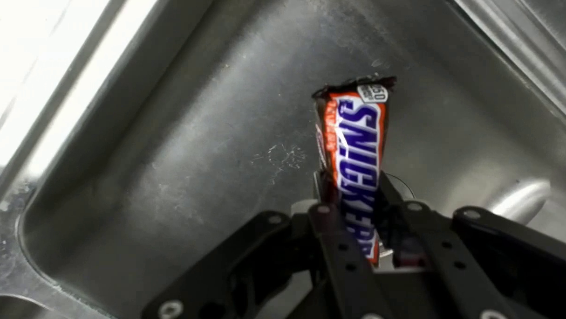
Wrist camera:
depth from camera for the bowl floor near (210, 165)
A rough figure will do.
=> 15 inches
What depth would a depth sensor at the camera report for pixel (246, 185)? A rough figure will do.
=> 16 inches
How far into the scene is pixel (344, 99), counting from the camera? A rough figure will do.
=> 5 inches
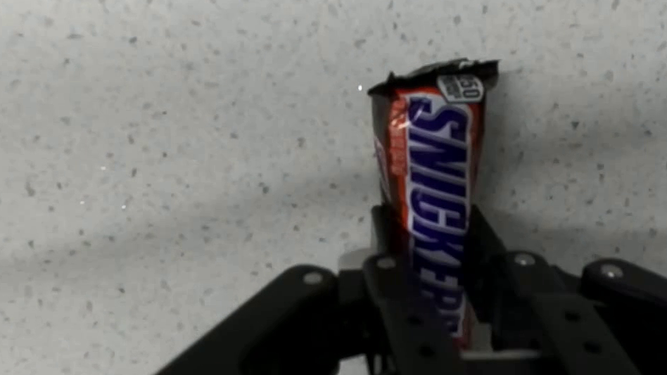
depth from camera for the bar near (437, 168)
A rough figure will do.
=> 5 inches
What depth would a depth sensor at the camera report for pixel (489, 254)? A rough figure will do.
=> 5 inches
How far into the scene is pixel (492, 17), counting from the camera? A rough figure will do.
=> 6 inches
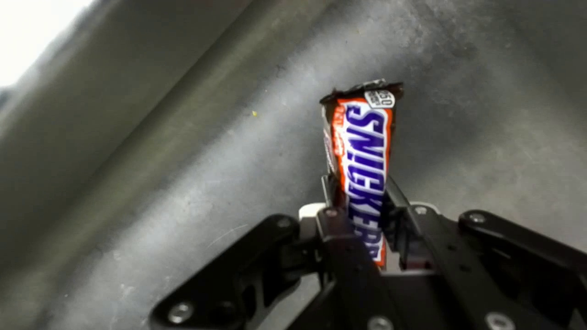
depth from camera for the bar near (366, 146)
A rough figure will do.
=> 5 inches
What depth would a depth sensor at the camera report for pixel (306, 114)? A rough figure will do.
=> 9 inches
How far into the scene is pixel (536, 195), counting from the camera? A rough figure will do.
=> 9 inches
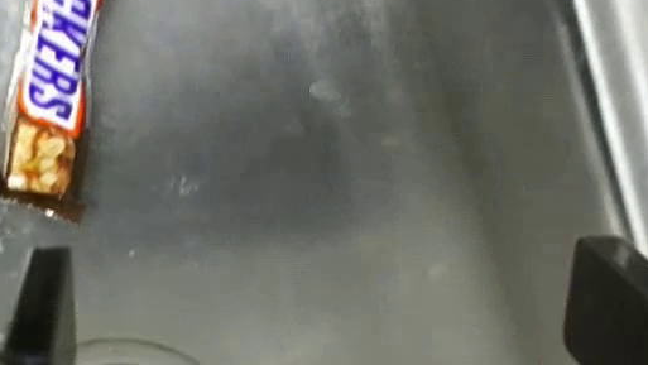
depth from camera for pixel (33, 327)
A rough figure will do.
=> 5 inches
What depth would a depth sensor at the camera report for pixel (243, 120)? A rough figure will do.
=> 14 inches
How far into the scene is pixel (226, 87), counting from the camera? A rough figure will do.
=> 14 inches
